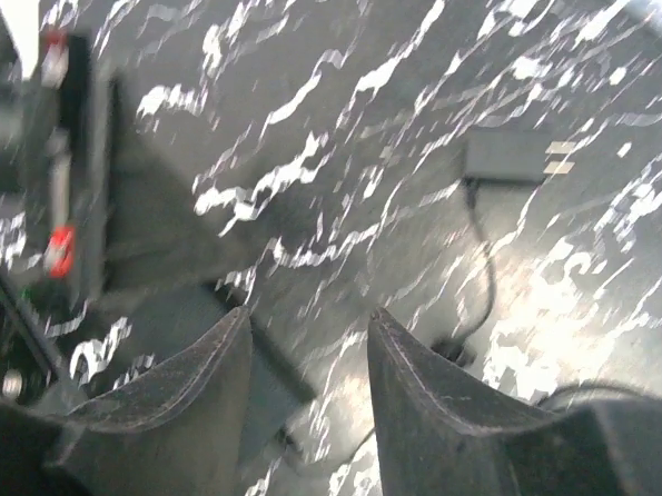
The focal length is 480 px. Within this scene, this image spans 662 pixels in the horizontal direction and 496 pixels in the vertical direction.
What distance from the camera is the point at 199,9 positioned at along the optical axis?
40.5 cm

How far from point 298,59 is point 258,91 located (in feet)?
0.131

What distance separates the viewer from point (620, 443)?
3.2 centimetres

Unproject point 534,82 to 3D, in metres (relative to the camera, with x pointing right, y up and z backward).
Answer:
(0.136, 0.110, -0.327)

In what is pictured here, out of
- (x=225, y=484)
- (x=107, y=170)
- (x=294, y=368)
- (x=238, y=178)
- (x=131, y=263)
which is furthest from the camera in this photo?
(x=238, y=178)

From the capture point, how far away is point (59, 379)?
0.398 meters

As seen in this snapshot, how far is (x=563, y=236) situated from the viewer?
0.310 metres

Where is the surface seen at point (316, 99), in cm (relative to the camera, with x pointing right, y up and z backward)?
(-1.1, 11.2, -36.7)

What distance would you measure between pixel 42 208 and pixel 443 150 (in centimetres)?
24.7

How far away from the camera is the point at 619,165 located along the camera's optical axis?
0.307 metres

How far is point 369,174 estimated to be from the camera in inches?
13.72

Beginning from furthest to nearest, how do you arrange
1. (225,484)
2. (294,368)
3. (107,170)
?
(294,368)
(107,170)
(225,484)

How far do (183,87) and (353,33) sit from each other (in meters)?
0.147

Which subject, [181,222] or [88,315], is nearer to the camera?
[181,222]

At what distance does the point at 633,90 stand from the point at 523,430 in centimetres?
34.0

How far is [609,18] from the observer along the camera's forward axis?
0.320 metres

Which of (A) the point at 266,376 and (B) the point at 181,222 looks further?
(A) the point at 266,376

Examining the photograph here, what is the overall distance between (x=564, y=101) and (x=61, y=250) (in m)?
0.309

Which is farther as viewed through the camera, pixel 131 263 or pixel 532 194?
pixel 532 194

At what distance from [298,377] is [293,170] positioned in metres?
0.152

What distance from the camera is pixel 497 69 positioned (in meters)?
0.334

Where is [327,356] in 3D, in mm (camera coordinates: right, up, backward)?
(-3, -77, -340)

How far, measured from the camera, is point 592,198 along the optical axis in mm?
309
